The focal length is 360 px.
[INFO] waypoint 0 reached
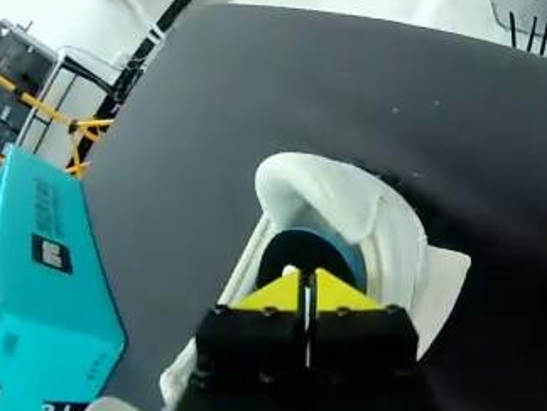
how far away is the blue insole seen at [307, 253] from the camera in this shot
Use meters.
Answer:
0.137
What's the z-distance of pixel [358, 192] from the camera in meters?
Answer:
0.127
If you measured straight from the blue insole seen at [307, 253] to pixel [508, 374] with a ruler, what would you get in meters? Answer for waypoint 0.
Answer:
0.131
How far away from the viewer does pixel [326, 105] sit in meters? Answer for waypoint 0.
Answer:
0.284
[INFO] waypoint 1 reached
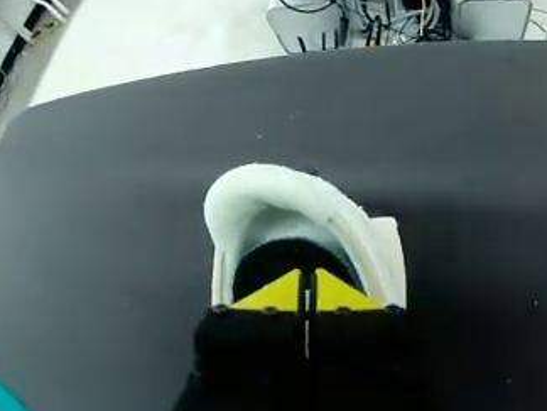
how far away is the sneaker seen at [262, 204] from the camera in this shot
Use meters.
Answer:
0.139
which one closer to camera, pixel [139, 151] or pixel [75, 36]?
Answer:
pixel [139, 151]
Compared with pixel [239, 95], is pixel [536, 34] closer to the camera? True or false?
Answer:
False
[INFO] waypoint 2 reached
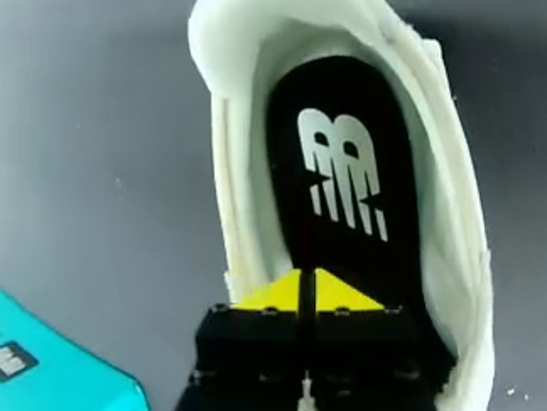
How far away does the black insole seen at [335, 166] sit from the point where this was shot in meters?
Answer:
0.135
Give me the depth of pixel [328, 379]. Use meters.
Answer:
0.071
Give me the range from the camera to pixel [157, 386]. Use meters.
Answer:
0.278
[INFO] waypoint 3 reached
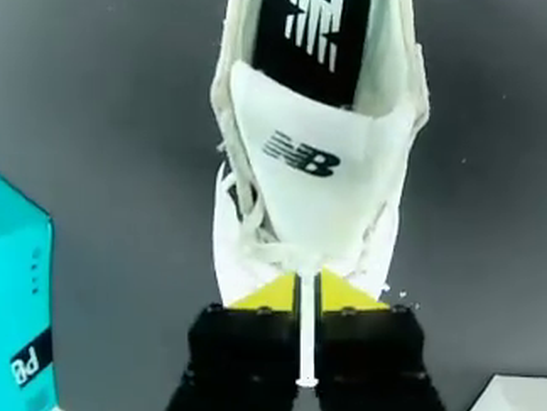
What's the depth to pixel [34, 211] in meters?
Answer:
0.273
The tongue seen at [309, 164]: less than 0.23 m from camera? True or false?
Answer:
True
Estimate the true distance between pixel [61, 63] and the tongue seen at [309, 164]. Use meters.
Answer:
0.256
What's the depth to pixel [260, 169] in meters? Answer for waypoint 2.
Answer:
0.130
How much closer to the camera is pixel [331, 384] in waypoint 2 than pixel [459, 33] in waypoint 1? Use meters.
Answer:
0.736
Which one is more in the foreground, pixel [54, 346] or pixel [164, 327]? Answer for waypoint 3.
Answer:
pixel [164, 327]
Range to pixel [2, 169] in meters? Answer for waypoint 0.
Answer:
0.491
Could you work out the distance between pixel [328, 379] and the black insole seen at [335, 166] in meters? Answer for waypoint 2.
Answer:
0.084
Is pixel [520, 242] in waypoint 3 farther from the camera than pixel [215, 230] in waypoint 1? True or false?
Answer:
True
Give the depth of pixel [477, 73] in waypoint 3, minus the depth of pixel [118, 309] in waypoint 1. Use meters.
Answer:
-0.084
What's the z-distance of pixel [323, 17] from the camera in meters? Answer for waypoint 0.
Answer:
0.327
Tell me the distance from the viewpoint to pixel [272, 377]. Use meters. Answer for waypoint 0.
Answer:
0.074
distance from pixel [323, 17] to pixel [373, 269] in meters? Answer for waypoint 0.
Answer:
0.296
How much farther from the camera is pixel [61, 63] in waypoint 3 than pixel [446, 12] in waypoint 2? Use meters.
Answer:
0.106
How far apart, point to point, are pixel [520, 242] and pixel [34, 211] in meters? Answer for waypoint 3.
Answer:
0.398
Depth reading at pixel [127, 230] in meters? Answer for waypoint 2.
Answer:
0.246
